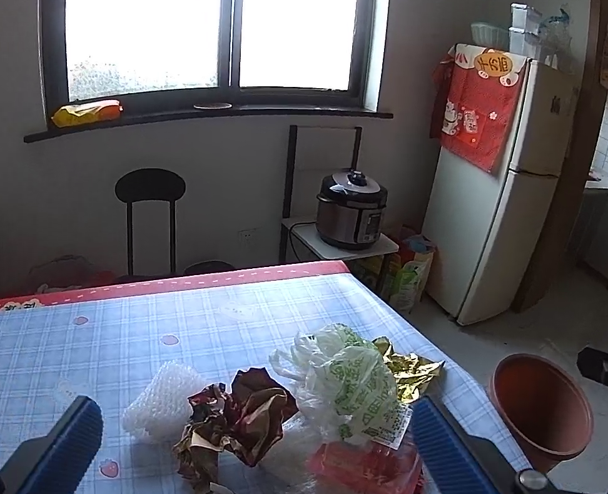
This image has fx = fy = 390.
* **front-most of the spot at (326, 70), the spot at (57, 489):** the spot at (57, 489)
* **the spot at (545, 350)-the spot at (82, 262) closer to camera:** the spot at (82, 262)
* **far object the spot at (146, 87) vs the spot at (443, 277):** the spot at (443, 277)
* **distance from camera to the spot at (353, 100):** 1.84 m
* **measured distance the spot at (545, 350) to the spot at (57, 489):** 2.32 m
